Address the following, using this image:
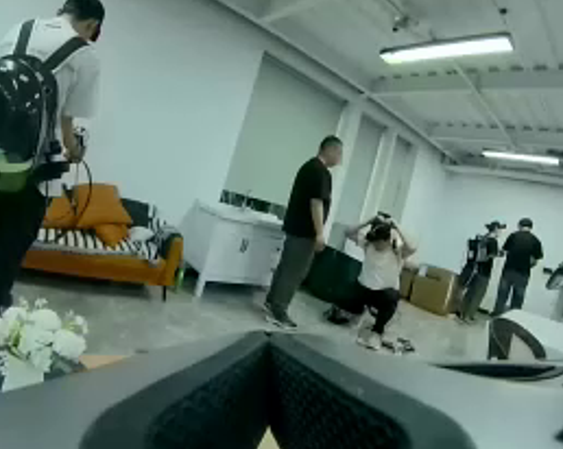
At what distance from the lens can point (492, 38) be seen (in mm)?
1842

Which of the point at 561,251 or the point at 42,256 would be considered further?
the point at 561,251

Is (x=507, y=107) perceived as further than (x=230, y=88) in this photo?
Yes

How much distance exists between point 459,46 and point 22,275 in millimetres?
3473

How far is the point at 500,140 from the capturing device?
13.469ft

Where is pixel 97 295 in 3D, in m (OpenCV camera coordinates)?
(-1.238, 0.511, 2.053)

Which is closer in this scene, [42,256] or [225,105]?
[42,256]

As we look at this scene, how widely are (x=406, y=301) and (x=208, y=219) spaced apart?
3379 mm

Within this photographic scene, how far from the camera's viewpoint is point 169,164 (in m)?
2.78

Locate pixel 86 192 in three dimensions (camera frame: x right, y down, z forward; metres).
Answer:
(-1.433, -0.203, 2.181)

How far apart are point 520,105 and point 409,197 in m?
2.10

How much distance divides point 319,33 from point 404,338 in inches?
124.41

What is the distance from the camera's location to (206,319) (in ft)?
7.79

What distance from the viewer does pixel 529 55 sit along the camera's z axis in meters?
2.33

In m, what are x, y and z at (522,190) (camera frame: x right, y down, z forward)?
(3.816, -0.430, 4.598)

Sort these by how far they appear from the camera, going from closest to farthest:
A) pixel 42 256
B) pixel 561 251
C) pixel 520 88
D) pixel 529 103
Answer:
pixel 42 256, pixel 520 88, pixel 529 103, pixel 561 251

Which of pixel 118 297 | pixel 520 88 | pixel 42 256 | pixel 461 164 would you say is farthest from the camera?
pixel 461 164

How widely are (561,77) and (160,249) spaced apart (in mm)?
3753

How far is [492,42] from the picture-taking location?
6.153 ft

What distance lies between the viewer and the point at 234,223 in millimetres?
2815

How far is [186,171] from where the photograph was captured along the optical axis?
2.90 metres

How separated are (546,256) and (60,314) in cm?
575.2

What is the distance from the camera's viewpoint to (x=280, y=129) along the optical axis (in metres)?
3.56
